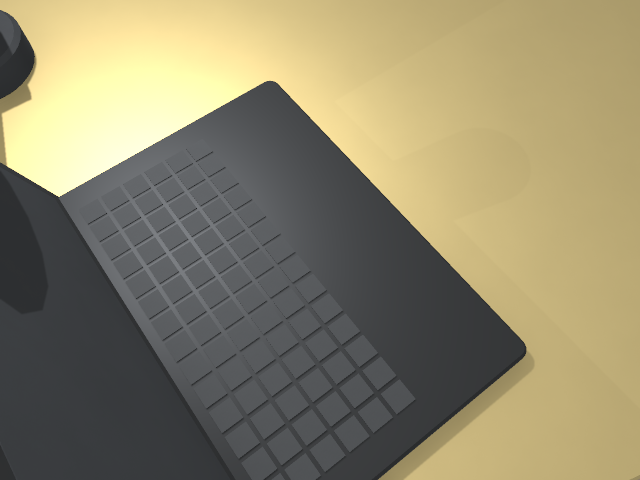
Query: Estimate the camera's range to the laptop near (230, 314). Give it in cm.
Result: 39.9 centimetres from the camera.
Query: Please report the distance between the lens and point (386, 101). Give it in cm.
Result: It's 50.3 centimetres away.
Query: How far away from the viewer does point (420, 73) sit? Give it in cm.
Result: Estimated at 51.8 centimetres.
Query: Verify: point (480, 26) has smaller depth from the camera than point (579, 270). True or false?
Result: false
